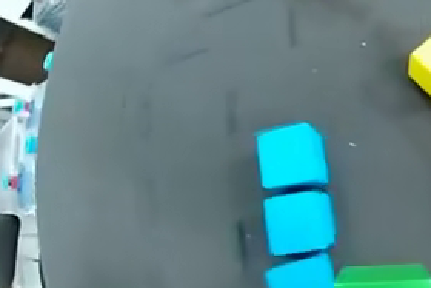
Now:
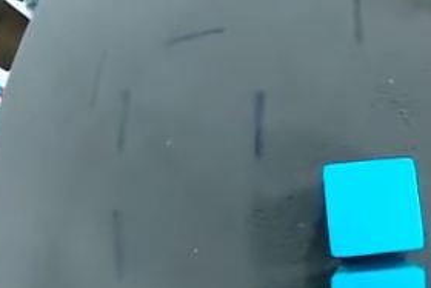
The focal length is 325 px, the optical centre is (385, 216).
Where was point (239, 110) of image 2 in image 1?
[218, 105]
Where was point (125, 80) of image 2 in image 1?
[142, 93]
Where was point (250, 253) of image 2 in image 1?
[229, 197]
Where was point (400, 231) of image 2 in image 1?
[302, 170]
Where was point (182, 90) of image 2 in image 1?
[182, 96]
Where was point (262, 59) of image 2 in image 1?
[231, 68]
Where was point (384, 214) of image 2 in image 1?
[291, 161]
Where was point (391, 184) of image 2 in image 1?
[296, 142]
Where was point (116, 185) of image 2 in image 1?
[143, 165]
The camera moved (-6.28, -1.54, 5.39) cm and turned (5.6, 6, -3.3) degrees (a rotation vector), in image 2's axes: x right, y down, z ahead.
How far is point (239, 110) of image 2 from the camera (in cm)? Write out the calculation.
In image 1: (218, 105)
Lens distortion: too large to triangulate
Depth by eye ≈ 13.1 cm
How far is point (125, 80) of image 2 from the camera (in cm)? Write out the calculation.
In image 1: (142, 93)
Lens distortion: too large to triangulate
Depth by eye ≈ 12.8 cm
